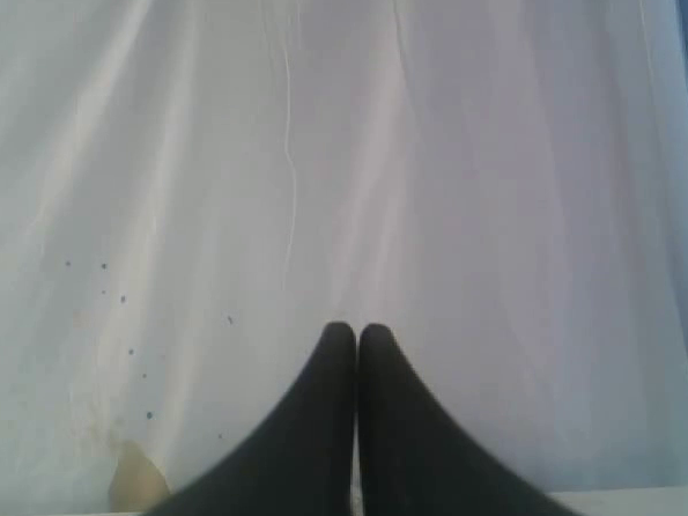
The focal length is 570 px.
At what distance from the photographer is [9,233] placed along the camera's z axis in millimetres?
969

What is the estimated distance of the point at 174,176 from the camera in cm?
90.3

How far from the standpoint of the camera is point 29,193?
0.95 m

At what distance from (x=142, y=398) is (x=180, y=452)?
0.356 feet

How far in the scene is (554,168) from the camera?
2.667ft

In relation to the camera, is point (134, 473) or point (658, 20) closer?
point (658, 20)

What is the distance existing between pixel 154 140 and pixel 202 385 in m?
0.40

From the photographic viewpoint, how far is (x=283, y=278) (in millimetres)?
892

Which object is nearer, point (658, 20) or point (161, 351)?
point (658, 20)

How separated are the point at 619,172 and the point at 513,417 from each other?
0.38 meters

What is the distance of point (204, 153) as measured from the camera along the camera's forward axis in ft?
2.92

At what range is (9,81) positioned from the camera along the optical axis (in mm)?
929

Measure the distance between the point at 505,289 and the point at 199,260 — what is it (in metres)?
0.47

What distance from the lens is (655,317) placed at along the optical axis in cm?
79.4

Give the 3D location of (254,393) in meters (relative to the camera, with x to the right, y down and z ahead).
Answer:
(-0.141, 0.214, 0.917)

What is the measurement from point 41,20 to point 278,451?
41.25 inches

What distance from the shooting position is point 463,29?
2.705ft

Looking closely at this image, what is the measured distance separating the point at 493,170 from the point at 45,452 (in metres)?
0.89

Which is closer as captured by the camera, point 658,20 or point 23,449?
point 658,20

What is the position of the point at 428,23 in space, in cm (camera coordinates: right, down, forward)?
(12.5, -34.6, 83.0)

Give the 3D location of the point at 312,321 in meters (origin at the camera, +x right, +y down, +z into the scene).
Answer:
(-0.048, 0.097, 0.889)
